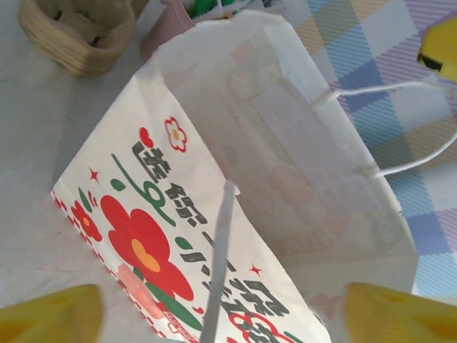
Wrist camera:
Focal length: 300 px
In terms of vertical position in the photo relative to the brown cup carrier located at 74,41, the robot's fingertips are further down.
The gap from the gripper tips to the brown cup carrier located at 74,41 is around 32.1 centimeters.
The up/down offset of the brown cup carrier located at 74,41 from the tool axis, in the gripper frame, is 7.0 centimeters up.
